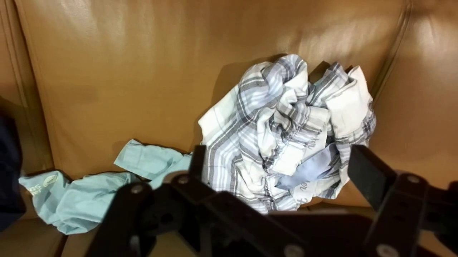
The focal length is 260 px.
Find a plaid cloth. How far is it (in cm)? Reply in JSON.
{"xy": [282, 115], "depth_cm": 38.4}
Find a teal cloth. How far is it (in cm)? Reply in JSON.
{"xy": [70, 203], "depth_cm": 42.4}
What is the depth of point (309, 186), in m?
0.49
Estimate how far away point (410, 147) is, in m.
0.57
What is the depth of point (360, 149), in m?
0.15
